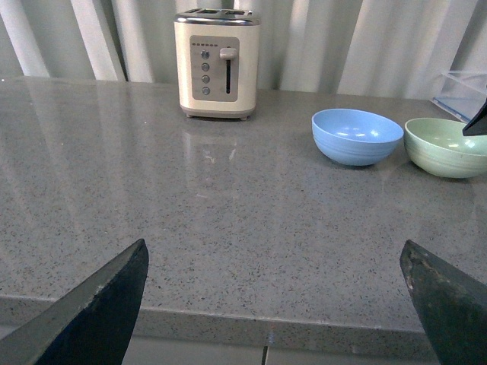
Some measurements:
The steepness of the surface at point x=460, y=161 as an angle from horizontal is 78°.
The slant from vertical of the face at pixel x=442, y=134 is 35°.
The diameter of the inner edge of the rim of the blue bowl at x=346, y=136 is 5.0 inches.
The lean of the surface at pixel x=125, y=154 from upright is 90°.
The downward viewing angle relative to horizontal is 32°.
